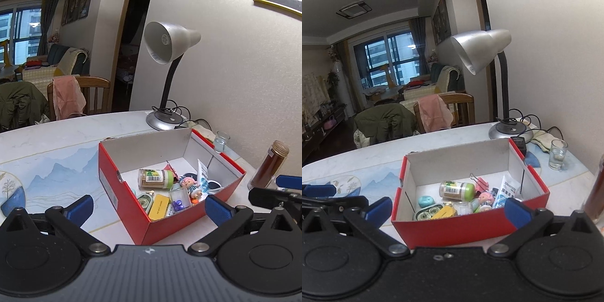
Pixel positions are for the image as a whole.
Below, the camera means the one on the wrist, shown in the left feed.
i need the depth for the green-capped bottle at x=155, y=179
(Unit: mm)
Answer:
394 millimeters
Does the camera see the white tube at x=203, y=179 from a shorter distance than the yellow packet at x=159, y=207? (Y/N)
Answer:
N
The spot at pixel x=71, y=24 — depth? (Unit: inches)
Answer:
89.7 inches
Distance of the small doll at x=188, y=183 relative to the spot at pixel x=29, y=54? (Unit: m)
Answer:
4.939 meters
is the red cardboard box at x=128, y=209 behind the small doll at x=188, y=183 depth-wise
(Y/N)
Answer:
N
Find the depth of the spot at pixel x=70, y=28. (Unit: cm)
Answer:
234.6 centimeters
